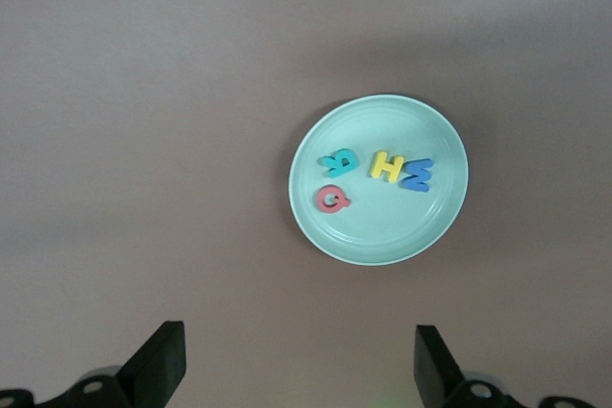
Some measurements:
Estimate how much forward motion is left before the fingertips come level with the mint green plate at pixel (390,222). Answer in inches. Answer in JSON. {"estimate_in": 12}
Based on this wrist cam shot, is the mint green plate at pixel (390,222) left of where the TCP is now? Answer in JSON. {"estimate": false}
